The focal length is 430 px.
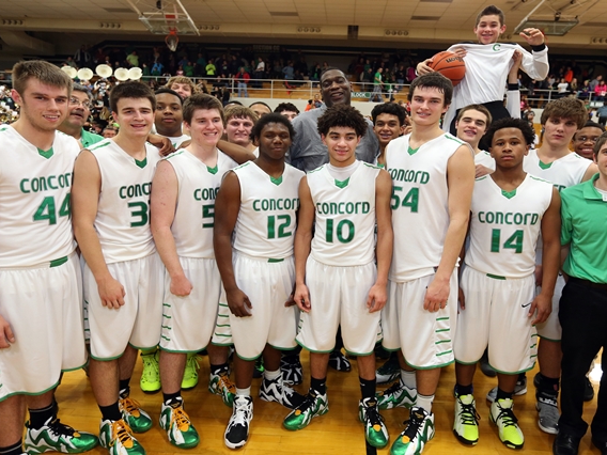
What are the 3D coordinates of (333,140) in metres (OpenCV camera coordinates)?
(0.21, -0.59, 2.91)

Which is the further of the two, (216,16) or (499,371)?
(216,16)

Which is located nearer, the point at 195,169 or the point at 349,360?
the point at 195,169

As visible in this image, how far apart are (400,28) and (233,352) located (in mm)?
20058

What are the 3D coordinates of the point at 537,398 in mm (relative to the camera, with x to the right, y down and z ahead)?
(1883, 1383, 3427)

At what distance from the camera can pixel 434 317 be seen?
9.33 ft

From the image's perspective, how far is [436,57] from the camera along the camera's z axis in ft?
13.2

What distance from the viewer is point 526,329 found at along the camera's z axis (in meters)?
2.92

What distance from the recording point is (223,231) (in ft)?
9.46

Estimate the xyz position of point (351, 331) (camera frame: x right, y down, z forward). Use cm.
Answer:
(33, 72, 295)

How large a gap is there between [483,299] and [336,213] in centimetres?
118

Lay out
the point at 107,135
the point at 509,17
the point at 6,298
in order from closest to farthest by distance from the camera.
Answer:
the point at 6,298 < the point at 107,135 < the point at 509,17

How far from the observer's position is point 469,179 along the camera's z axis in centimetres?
270

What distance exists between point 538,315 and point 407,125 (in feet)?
10.9

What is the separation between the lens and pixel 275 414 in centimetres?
328

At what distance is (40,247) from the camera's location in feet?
8.31

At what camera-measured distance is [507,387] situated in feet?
10.1

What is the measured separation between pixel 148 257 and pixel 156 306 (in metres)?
0.34

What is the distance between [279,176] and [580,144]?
105 inches

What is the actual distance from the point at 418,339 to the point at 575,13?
19.2m

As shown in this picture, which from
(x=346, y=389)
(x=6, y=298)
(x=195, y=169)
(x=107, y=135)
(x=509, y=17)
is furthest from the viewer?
(x=509, y=17)

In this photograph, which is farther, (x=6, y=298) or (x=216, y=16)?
(x=216, y=16)

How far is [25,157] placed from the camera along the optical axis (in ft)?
8.06
